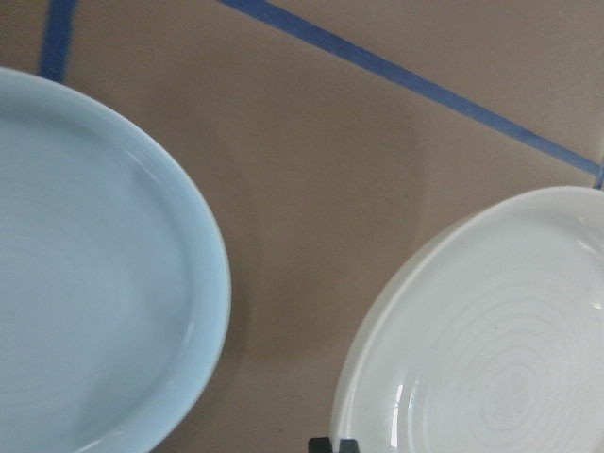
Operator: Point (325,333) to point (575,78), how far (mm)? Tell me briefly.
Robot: ~255mm
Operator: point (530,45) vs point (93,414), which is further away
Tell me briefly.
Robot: Point (530,45), it's more distant.
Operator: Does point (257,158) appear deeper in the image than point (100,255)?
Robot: Yes.
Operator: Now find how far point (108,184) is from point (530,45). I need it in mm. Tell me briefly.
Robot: It comes to 276mm.
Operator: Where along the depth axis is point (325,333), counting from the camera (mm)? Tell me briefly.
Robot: That's 265mm.
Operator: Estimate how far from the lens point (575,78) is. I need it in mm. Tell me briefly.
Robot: Close to 318mm.
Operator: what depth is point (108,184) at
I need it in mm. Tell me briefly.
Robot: Looks like 189mm.
